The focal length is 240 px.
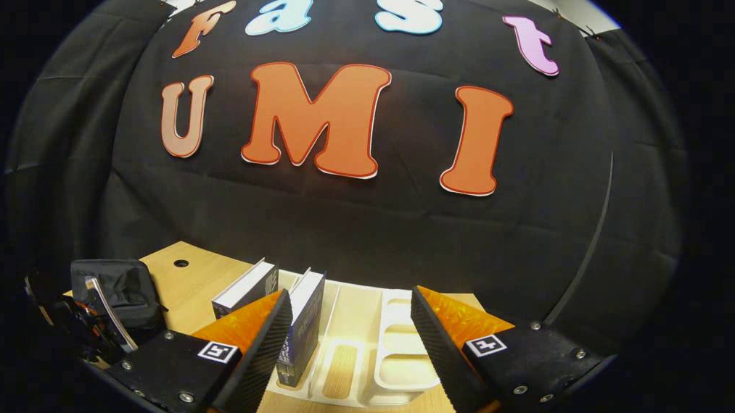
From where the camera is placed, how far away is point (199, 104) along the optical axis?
51.9 centimetres

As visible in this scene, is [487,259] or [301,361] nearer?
[301,361]

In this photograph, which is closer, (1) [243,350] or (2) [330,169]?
(1) [243,350]

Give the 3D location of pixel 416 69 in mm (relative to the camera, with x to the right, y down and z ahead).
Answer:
(120, -348, 442)

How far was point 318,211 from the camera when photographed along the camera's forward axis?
590 mm

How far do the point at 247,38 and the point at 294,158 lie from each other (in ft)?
1.524

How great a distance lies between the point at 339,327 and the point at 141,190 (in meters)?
0.995

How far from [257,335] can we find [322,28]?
68.2cm

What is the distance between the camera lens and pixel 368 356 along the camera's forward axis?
0.376 metres

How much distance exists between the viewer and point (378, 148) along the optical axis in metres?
0.512

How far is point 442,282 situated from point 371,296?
1.054 ft

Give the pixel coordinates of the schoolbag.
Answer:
[119,289]

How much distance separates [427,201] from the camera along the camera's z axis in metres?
0.546

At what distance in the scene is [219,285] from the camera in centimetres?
53.3

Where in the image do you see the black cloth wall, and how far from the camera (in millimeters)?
[341,220], 591 millimeters

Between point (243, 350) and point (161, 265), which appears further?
point (161, 265)

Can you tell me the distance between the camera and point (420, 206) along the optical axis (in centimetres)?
55.2

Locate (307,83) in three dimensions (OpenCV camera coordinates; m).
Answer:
(-0.136, -0.332, 0.476)

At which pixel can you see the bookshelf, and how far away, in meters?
[385, 365], 0.236 meters

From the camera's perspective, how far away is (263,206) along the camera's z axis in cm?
61.0
